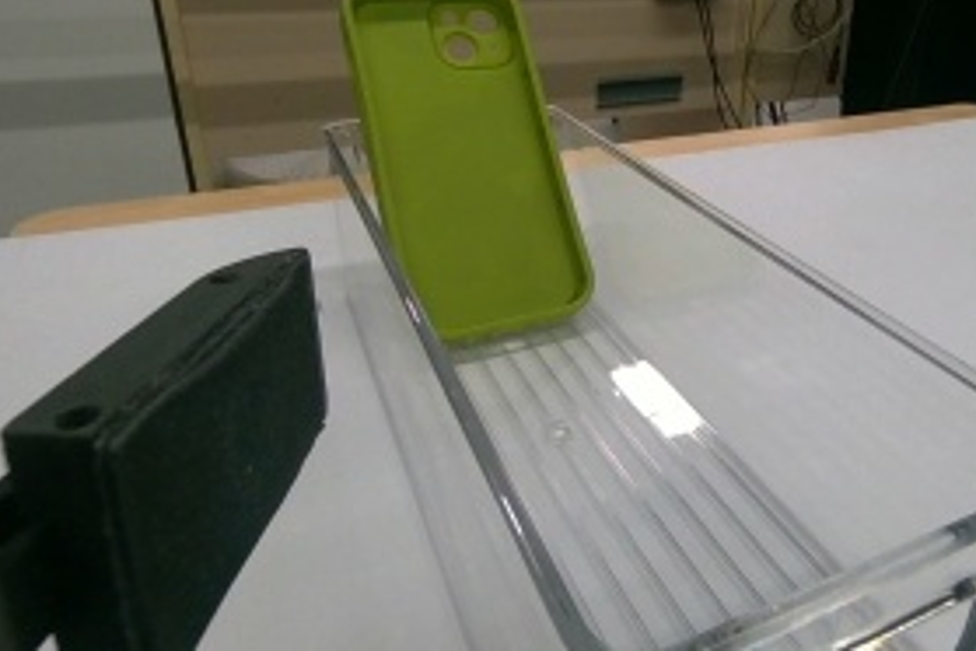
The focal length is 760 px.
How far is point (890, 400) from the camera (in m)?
0.175
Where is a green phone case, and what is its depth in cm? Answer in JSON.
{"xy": [467, 155], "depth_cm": 30.9}
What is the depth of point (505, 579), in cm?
14.4
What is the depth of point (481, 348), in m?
0.286
